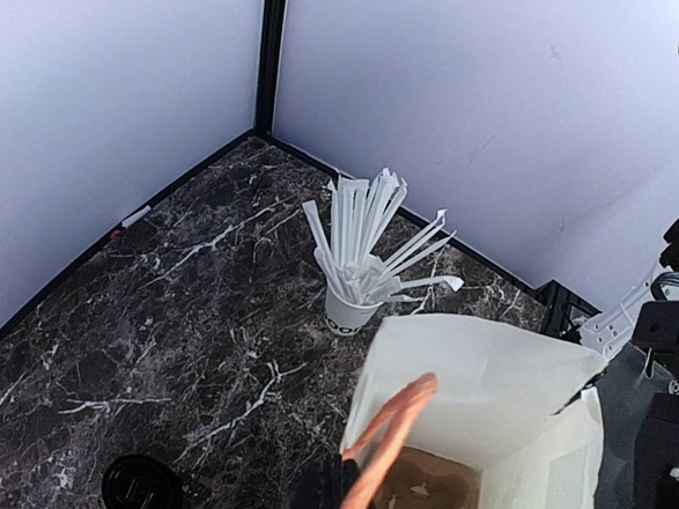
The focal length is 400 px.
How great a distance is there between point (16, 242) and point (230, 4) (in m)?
0.527

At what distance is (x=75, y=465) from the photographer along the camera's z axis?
0.384 meters

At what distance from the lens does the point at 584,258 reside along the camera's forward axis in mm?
670

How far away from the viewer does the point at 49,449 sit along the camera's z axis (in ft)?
1.261

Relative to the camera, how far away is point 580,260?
26.67 inches

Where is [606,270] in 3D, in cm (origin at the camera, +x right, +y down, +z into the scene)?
(52.0, 2.7, 65.3)

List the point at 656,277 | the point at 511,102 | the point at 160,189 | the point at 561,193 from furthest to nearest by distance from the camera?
1. the point at 160,189
2. the point at 561,193
3. the point at 511,102
4. the point at 656,277

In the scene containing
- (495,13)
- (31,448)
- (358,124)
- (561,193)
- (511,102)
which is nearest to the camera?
(31,448)

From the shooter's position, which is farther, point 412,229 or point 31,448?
point 412,229

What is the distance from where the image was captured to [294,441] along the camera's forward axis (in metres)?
0.474

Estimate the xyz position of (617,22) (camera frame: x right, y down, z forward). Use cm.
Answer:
(39.8, -33.1, 40.3)

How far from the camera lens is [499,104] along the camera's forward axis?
0.593 m

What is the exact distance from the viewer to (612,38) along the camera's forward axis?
422mm

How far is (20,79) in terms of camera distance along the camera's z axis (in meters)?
0.341

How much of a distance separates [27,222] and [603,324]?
802 millimetres

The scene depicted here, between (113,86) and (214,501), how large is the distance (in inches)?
23.08

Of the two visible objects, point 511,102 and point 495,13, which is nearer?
point 495,13

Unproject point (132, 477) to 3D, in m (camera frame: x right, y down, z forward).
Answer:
(-0.233, 0.252, 0.357)

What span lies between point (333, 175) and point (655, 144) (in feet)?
1.994

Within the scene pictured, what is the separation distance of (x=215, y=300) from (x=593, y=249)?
26.64 inches

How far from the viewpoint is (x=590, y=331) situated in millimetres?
444

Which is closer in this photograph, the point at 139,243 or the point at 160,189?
the point at 139,243

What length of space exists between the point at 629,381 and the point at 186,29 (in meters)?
1.028
